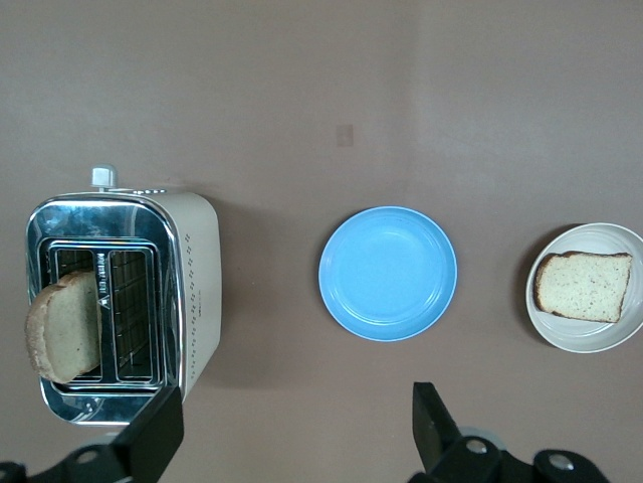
1. Determine the additional camera distance of the spot at pixel (184, 465) over the toaster at (122, 303). Use cm. Roughly is fine.
Roughly 22 cm farther from the camera.
